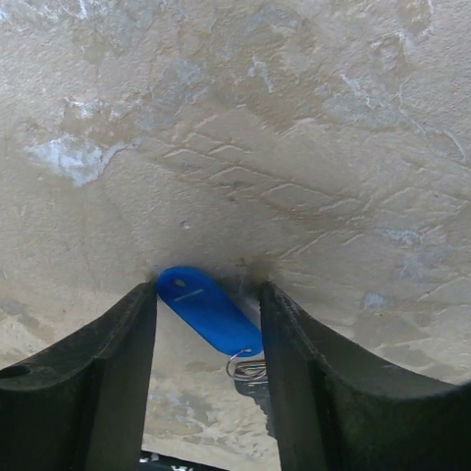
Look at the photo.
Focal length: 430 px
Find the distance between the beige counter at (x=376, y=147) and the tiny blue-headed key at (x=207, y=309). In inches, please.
3.0

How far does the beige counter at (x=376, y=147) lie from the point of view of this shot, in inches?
4.8

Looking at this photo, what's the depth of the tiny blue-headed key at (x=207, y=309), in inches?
5.9

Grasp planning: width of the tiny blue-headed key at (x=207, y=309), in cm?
1.8

